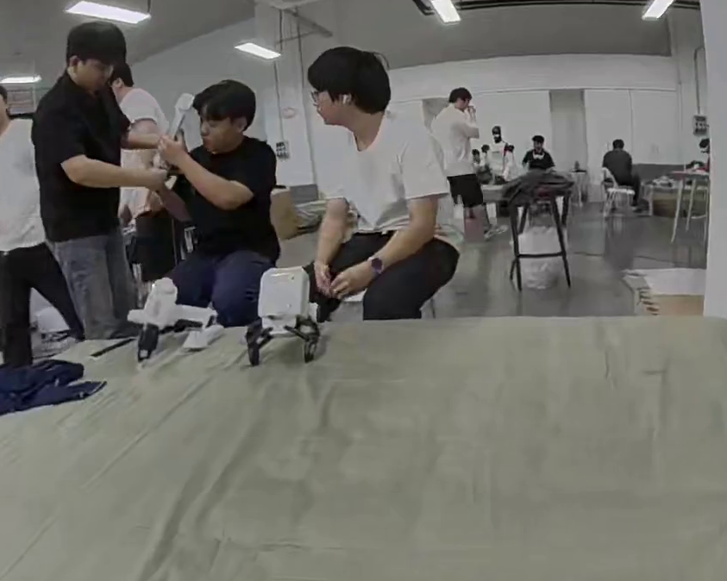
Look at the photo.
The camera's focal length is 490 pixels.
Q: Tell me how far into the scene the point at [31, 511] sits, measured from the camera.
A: About 576 millimeters.
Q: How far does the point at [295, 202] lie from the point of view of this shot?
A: About 8703 millimeters.
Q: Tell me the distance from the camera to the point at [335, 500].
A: About 521 millimeters.
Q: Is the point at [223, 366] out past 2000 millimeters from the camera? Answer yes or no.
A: No.
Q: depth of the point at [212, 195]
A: About 1768 millimeters.
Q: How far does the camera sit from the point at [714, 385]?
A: About 619 millimeters.
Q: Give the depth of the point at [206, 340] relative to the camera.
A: About 1214 millimeters.
